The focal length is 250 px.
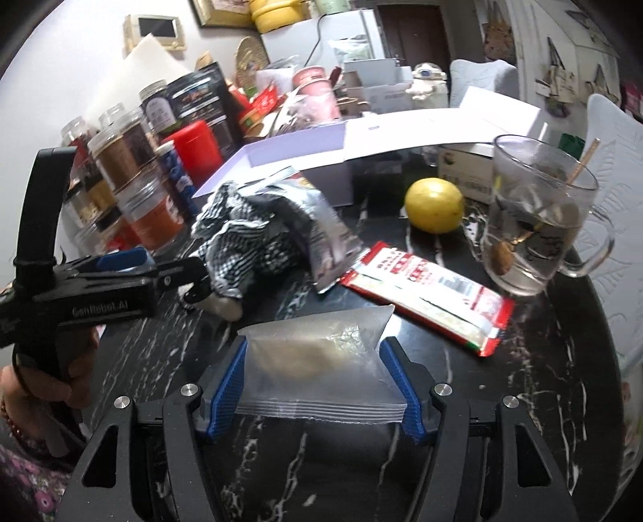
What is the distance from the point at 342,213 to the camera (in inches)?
11.39

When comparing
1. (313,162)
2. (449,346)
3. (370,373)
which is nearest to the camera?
(370,373)

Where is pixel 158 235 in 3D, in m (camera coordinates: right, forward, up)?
(-0.244, 0.323, 0.059)

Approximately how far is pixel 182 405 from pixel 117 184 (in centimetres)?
37.9

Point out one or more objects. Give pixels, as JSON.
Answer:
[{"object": "clear zip bag", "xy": [318, 361]}]

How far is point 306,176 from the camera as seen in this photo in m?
0.276

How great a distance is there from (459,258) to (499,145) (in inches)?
4.34

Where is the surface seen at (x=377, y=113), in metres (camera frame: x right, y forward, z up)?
(0.170, 0.566, 0.443)

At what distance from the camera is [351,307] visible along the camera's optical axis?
19.7 centimetres

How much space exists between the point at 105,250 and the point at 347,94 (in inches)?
27.25

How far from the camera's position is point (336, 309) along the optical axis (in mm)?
198

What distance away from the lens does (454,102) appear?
1.975 ft

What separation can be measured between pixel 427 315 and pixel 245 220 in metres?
0.159

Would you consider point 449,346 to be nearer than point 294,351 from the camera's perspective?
No

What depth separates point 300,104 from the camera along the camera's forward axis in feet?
1.354

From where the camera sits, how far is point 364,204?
0.964 ft

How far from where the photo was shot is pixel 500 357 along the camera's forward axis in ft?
0.431

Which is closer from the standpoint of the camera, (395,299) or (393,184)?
(395,299)
